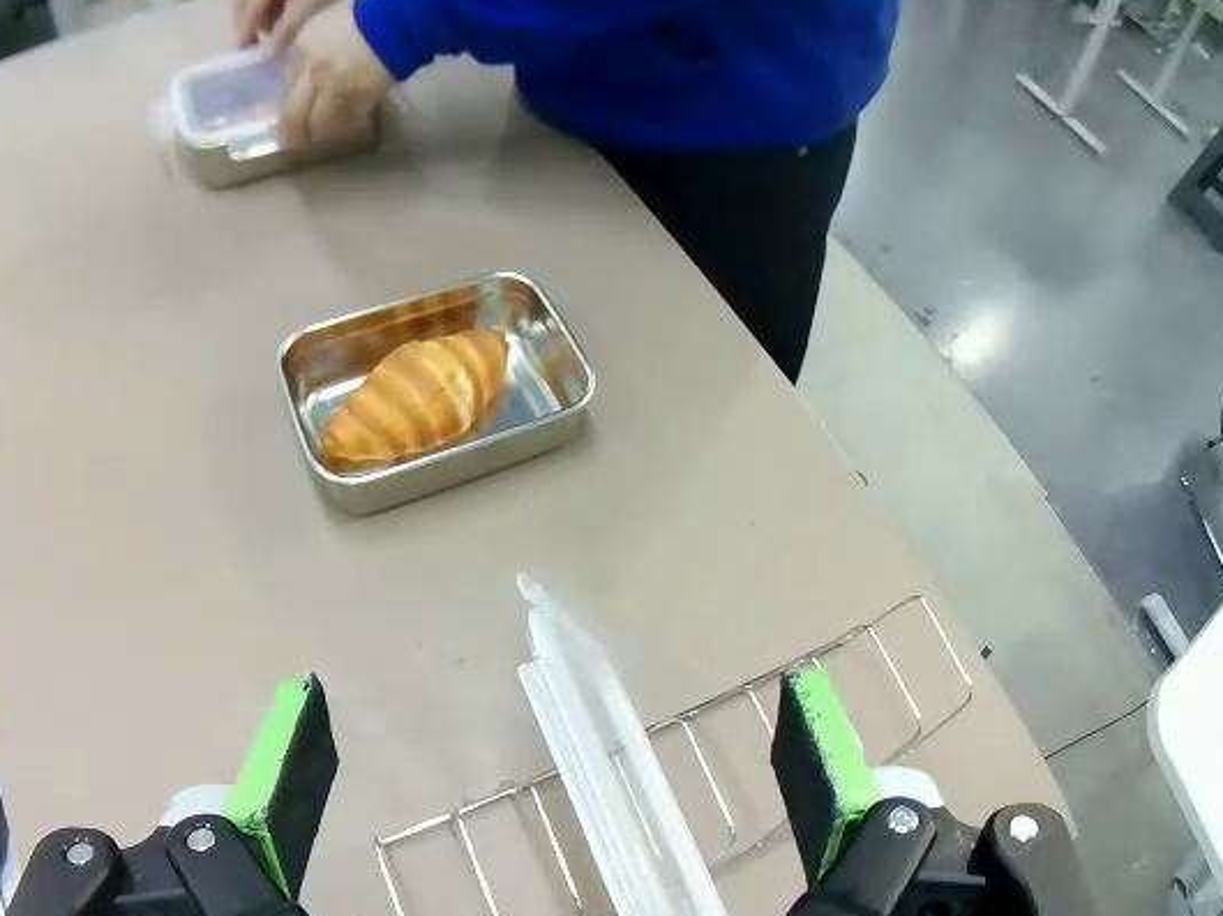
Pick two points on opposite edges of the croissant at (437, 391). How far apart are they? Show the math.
True size ≈ 12.3 cm
Opposite edges: (327, 426), (503, 371)
Apparent size = √((503 - 327)² + (426 - 371)²) = 184 px
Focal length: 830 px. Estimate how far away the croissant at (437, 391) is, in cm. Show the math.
Distance from the camera = focal length · true size / apparent size = 830 · 12.3 / 184 = 55.5 cm
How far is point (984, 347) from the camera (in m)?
1.837
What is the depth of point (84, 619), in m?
0.474
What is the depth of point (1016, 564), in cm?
148.0
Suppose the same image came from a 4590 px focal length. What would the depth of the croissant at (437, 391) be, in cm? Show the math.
Distance from the camera = focal length · true size / apparent size = 4590 · 12.3 / 184 = 306.8 cm
